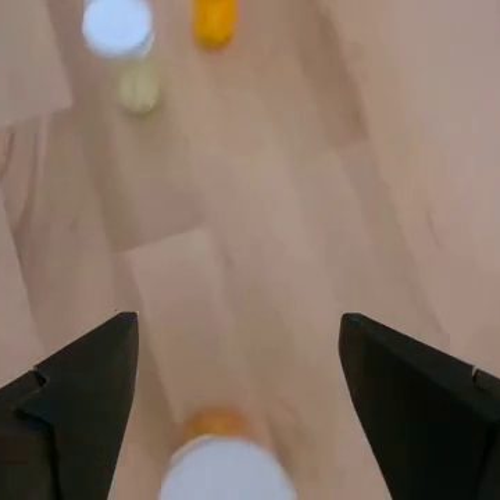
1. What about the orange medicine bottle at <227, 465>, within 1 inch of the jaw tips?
no
